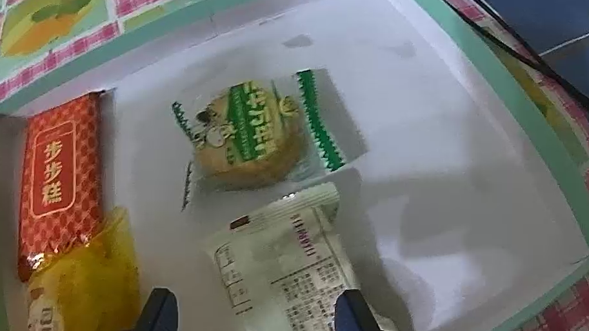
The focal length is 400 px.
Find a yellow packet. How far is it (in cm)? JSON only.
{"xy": [84, 296], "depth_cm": 14.3}
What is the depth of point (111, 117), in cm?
23.5
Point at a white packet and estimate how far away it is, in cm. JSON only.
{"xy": [281, 258], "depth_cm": 16.2}
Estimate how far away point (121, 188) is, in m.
0.21
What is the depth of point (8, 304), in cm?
18.5
